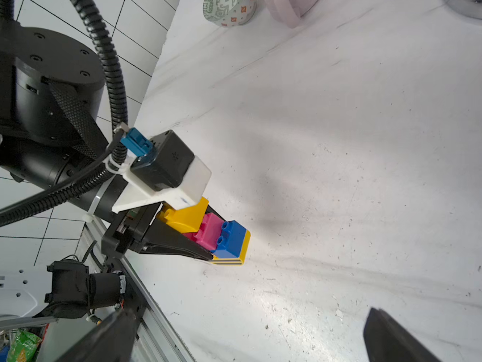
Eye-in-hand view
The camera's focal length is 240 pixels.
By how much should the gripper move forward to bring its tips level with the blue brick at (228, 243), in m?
0.142

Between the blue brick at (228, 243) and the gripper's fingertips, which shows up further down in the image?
the gripper's fingertips

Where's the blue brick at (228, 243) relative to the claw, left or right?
left

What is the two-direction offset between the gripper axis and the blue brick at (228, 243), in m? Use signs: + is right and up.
(-0.023, -0.078)

